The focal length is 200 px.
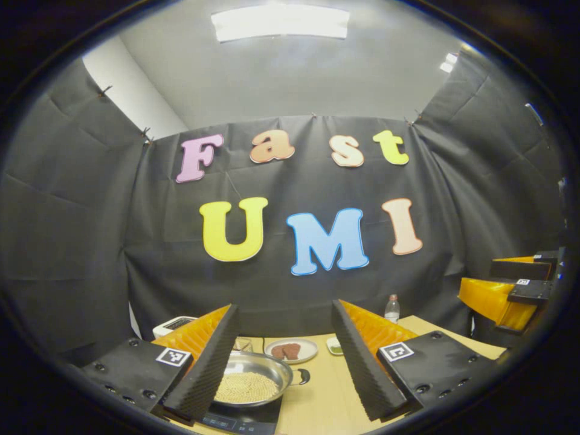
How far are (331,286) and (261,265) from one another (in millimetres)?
340

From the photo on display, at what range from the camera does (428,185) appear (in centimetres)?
90.0

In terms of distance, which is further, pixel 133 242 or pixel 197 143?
pixel 197 143

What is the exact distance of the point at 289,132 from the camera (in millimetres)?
1091

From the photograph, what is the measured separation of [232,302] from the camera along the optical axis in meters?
0.800

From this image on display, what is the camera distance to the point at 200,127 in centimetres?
226.1

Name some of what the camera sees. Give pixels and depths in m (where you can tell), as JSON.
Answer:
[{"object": "steel pot", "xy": [254, 377]}, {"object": "black induction cooktop", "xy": [244, 421]}, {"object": "bottle", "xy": [391, 308], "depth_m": 0.614}]

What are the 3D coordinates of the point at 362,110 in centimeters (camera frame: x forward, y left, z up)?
(218.9, -103.2, 169.1)

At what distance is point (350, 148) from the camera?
104.8cm

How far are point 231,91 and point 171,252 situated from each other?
2148mm

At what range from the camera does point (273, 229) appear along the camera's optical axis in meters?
0.911

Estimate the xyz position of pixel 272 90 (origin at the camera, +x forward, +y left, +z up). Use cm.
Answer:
(186.5, 18.2, 174.3)

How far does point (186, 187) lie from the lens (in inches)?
38.22

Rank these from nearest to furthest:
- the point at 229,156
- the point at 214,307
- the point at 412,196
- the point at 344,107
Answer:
the point at 214,307
the point at 412,196
the point at 229,156
the point at 344,107

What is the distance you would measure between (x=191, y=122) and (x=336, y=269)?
106.49 inches

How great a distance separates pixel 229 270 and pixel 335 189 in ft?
2.277

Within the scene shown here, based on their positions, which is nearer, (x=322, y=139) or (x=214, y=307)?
(x=214, y=307)

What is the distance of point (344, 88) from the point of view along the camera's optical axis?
1829mm
